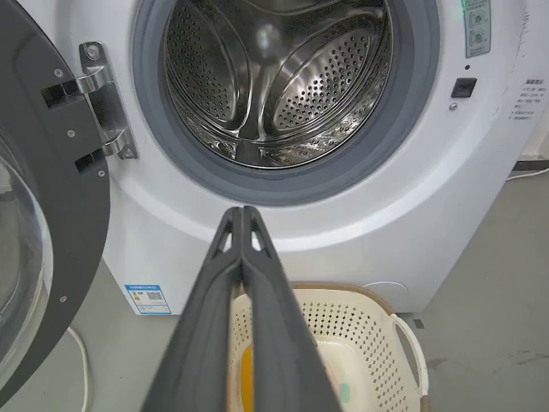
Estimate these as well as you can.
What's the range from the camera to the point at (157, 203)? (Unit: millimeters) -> approx. 403 millimeters
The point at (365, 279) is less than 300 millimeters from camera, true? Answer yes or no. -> no
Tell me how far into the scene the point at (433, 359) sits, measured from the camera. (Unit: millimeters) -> approx. 565 millimeters
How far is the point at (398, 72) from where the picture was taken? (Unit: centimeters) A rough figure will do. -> approx. 33 centimeters
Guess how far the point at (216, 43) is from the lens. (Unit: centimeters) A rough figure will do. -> approx. 60 centimeters
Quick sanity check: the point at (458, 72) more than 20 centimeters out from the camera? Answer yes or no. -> yes
